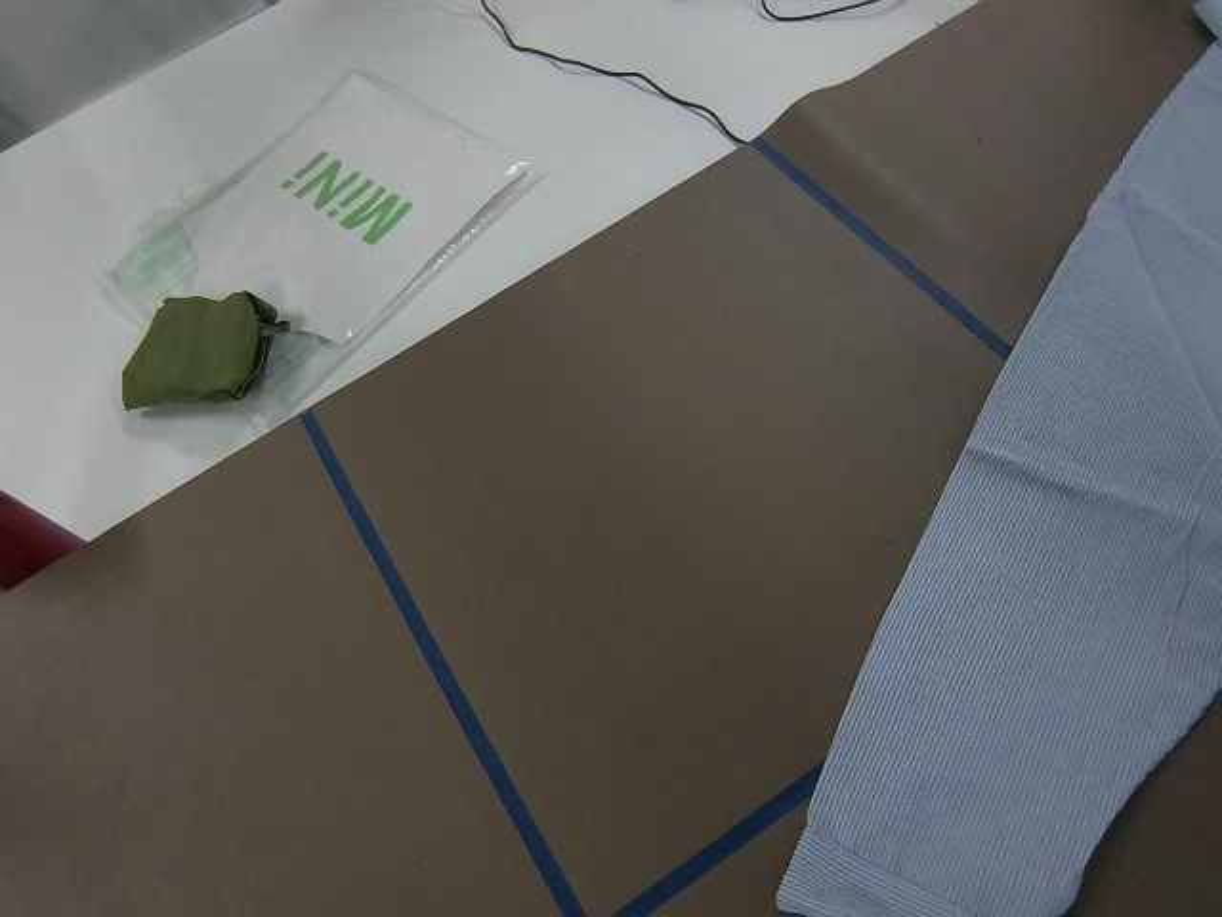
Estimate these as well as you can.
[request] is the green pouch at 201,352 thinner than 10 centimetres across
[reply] no
